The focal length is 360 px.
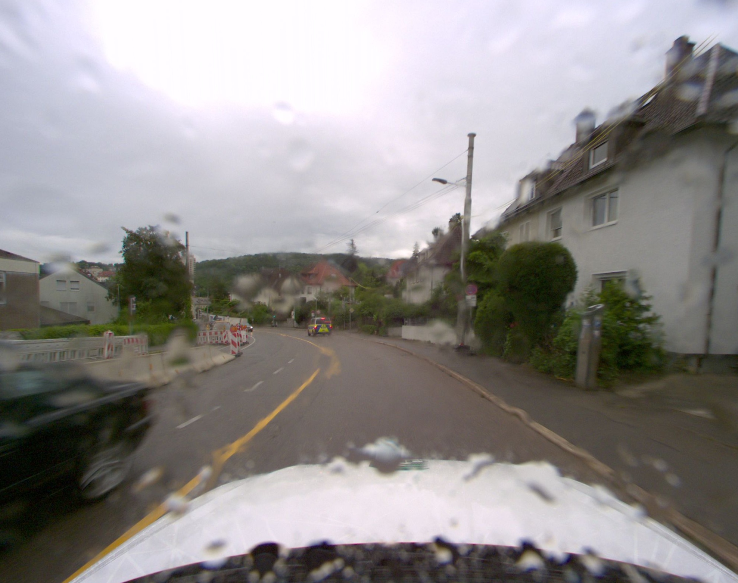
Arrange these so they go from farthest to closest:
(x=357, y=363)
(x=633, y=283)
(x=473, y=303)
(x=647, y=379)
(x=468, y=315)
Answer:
(x=468, y=315)
(x=473, y=303)
(x=357, y=363)
(x=633, y=283)
(x=647, y=379)

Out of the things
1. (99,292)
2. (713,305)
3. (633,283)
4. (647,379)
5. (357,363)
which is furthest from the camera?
(99,292)

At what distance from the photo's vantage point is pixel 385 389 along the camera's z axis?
26.5 ft

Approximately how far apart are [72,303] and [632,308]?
61.2 meters

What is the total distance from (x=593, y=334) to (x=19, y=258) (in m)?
36.9

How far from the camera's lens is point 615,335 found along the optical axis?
820 cm

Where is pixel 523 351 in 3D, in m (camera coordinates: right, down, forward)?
(4.84, 1.84, 10.86)

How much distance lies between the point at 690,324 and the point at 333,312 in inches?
1811

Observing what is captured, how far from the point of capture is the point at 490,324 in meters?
13.6

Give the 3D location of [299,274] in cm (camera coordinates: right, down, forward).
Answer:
(-1466, -339, 7948)

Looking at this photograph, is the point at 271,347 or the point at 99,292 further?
the point at 99,292

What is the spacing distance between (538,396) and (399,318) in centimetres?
2711

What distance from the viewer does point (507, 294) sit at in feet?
35.5

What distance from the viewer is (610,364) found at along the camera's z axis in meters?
8.64

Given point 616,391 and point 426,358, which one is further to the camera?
point 426,358

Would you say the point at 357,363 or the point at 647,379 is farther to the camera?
the point at 357,363

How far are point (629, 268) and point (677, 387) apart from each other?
5047 millimetres

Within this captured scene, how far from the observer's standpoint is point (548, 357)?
9386mm

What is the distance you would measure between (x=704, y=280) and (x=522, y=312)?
440 centimetres

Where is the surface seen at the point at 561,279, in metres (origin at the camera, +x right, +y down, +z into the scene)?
(5.03, -0.32, 9.15)

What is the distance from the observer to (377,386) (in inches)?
328

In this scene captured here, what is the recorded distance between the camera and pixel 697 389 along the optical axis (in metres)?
6.41

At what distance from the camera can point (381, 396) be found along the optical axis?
7.33 meters
